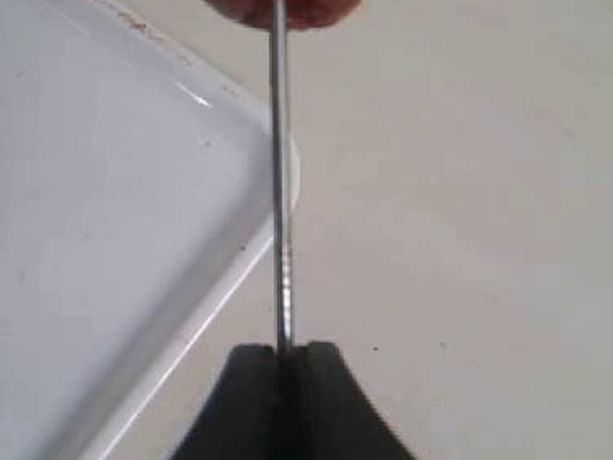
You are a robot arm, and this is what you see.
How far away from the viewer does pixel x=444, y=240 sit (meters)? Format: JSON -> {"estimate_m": 0.266}
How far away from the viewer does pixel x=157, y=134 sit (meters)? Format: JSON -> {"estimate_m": 0.282}
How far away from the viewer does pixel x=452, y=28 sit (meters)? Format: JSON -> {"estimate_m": 0.284}
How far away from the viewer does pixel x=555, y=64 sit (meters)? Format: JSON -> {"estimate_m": 0.277}
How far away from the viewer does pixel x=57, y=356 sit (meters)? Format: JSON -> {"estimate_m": 0.266}
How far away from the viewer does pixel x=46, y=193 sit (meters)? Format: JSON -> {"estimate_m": 0.280}
